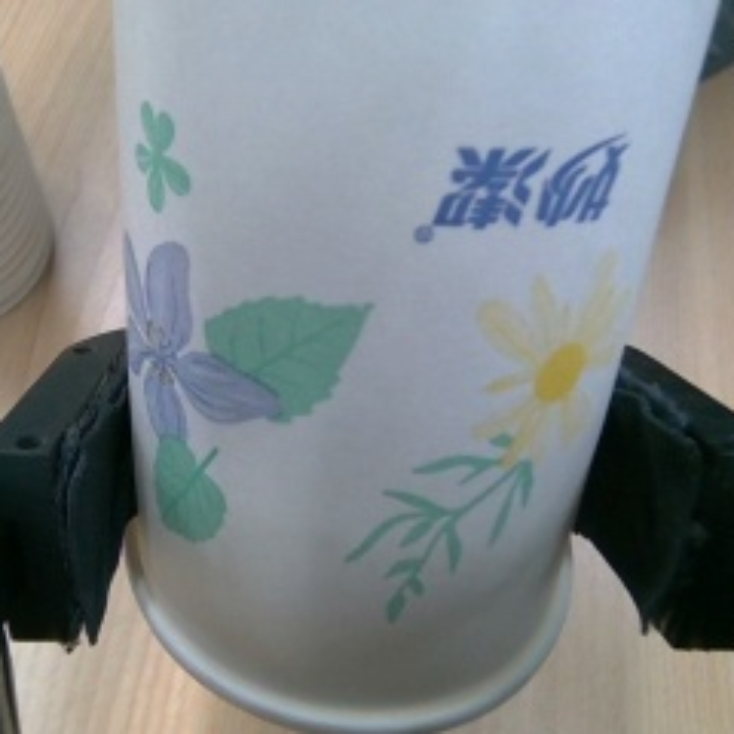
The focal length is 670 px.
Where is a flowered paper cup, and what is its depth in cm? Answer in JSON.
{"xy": [399, 160], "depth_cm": 5.2}
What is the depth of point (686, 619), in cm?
7.6
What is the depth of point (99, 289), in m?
0.220
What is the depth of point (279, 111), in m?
0.052
